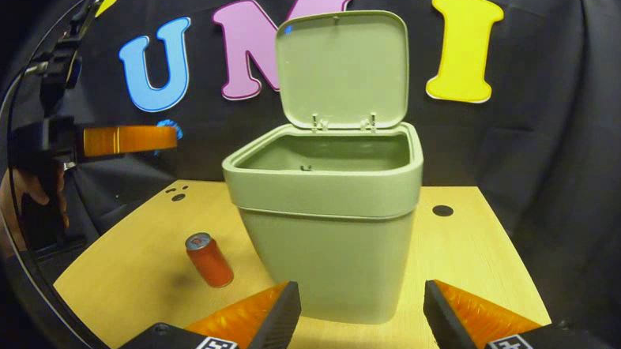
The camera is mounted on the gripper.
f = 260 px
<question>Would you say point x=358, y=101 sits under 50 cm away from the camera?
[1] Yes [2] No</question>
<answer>[1]</answer>
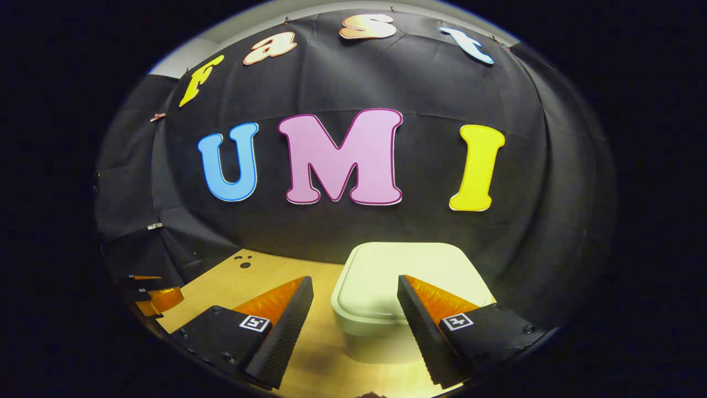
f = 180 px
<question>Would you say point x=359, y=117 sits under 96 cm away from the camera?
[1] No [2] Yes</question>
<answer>[2]</answer>
